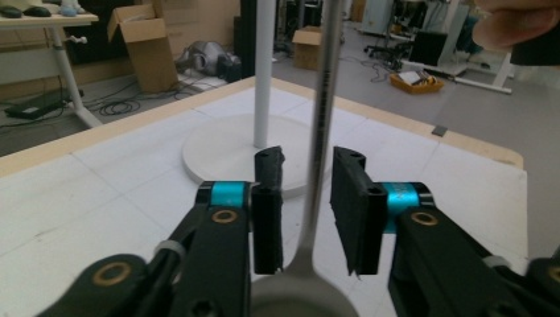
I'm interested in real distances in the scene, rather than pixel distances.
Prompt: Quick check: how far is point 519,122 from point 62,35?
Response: 3.45 metres

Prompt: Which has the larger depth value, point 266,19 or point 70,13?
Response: point 70,13

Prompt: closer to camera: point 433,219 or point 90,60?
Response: point 433,219

